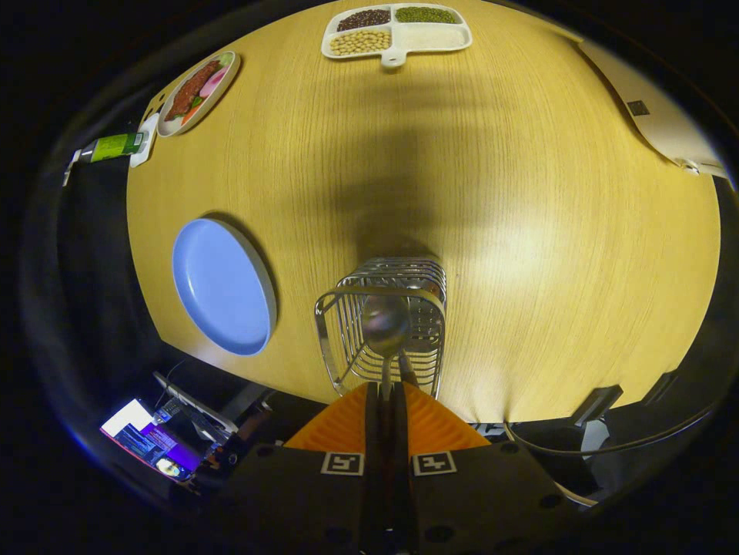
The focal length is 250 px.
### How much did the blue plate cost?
I can't tell its price from the photo.

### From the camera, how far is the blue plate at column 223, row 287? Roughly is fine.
31 centimetres

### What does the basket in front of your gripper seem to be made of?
It seems to be made of metal wire.

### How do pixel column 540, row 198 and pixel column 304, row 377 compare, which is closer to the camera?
pixel column 540, row 198

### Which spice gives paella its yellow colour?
Saffron

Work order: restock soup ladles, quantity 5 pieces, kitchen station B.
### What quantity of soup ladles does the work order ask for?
5 pieces

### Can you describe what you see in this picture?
My gripper is at a wooden table with a wire basket holding utensils, a blue plate, a dish of food and a white divided dish with beans and grains.

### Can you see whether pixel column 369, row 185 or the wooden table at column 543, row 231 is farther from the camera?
pixel column 369, row 185

